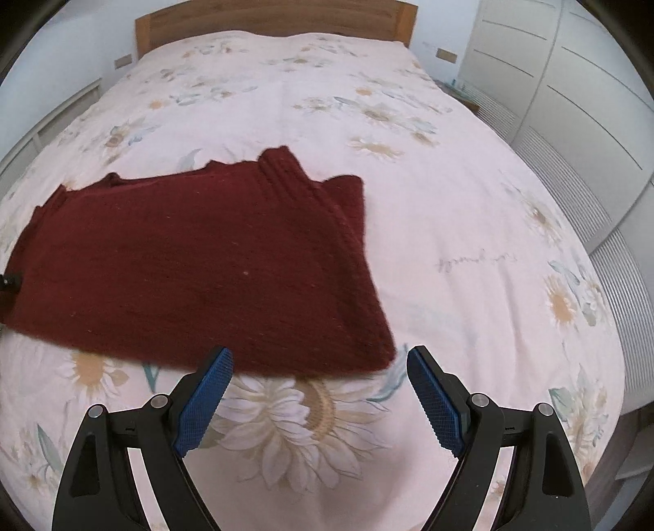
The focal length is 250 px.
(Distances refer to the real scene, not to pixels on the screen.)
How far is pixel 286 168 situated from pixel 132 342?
22.1 cm

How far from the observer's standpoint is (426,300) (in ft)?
0.699

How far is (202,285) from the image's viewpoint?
183mm

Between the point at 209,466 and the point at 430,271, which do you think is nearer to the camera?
the point at 209,466

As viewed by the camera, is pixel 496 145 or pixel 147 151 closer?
pixel 147 151

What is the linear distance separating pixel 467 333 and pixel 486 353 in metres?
0.029

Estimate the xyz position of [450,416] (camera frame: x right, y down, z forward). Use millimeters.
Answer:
(41, 45, 66)

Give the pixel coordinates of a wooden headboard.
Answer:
[274, 20]

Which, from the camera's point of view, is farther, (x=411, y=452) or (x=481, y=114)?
(x=481, y=114)

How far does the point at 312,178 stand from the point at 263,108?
10.56 inches

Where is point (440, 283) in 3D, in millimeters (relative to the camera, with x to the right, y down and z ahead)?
(112, 3, 224)

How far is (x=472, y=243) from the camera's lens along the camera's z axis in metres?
0.258

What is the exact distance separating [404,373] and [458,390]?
10.9cm

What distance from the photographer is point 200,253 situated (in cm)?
19.7

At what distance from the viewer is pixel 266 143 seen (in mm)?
320

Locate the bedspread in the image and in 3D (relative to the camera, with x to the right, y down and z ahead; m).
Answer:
(469,244), at (0.168, -0.040, 0.256)

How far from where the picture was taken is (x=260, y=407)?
0.159 m

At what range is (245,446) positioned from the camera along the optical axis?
14.3 cm

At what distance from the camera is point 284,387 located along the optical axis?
0.168 meters

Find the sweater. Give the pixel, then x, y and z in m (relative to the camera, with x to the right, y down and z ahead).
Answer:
[196,266], at (-0.105, -0.011, 0.191)
